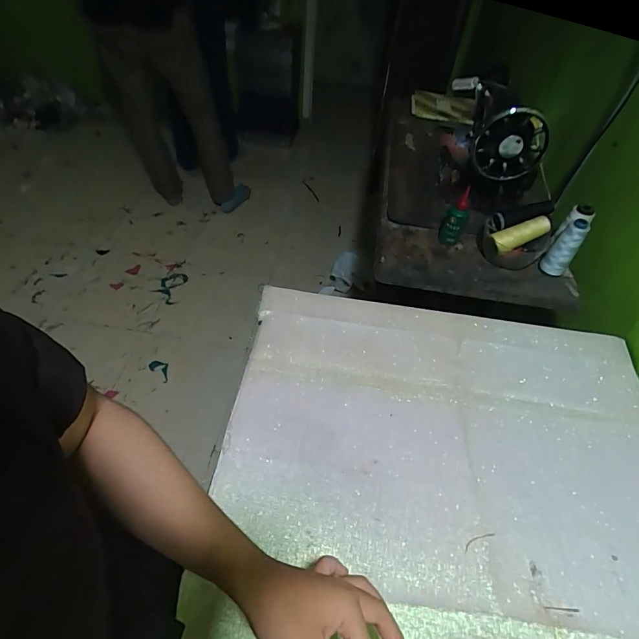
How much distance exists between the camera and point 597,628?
1.345 ft

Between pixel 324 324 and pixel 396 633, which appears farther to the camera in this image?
pixel 324 324

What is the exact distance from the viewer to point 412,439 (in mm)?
539

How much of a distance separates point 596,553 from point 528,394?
0.204m

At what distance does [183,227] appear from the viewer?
6.260 feet

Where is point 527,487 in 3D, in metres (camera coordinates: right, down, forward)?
(0.261, 0.211, 0.504)

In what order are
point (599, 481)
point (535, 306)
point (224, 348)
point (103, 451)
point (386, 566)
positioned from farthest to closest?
point (224, 348) → point (535, 306) → point (599, 481) → point (386, 566) → point (103, 451)

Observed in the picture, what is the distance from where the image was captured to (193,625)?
1.296 ft

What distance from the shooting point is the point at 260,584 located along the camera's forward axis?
288mm

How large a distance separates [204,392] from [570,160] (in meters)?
1.230

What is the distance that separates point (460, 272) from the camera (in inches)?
29.72

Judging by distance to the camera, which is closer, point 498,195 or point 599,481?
point 599,481

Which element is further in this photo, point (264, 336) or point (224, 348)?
point (224, 348)

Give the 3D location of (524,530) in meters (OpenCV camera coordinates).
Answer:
(0.240, 0.247, 0.471)

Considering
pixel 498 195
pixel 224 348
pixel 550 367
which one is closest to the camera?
pixel 550 367

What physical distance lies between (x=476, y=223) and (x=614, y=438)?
432 millimetres

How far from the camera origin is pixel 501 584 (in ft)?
1.412

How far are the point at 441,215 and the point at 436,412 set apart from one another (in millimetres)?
429

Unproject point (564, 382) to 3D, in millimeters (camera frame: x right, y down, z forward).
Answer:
(366, 94, 600)

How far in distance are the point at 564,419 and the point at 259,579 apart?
0.478 m

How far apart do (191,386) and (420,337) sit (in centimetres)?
98.1

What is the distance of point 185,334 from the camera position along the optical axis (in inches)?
60.94

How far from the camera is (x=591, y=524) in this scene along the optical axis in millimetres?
479
